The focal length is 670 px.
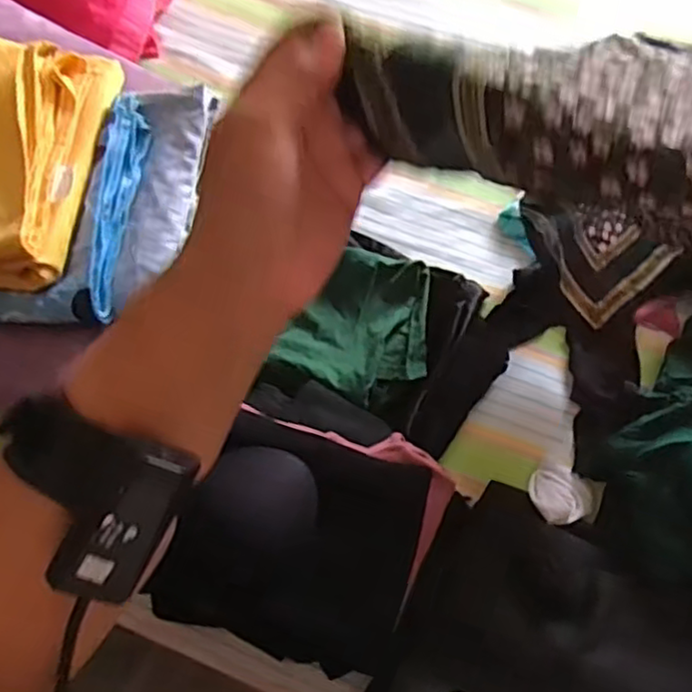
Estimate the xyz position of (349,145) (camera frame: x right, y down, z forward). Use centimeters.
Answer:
(0.7, -9.7, 35.8)

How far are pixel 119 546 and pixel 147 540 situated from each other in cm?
1.1

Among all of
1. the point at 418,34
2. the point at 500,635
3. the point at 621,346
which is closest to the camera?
the point at 418,34

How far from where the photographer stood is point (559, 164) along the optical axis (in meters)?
0.310

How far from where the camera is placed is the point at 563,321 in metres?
0.886

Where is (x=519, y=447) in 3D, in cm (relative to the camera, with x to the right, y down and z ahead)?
(22.8, 13.2, 83.7)

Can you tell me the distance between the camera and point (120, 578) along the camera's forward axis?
0.297 meters

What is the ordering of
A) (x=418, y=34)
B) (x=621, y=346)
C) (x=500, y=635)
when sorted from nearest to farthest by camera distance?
(x=418, y=34) → (x=500, y=635) → (x=621, y=346)

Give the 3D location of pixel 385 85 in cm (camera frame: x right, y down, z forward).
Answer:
(2.2, -11.4, 32.3)

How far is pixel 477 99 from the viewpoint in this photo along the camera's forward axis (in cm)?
30.8

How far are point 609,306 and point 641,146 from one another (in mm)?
549

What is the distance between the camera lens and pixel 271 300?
331 mm

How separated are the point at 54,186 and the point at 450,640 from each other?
0.659 m

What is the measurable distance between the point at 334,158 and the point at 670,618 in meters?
0.581

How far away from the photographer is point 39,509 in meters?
0.317

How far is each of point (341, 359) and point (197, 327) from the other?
1.862 ft

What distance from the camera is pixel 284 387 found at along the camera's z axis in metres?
0.864

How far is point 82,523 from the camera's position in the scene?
0.970 ft

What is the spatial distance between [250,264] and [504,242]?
72.0cm

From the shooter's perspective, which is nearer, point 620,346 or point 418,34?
point 418,34

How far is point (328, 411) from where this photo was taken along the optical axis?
80.4cm

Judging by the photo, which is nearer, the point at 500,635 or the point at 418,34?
the point at 418,34
